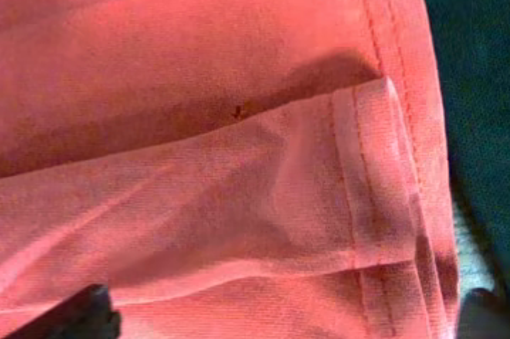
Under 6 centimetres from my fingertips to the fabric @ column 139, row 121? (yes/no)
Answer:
no
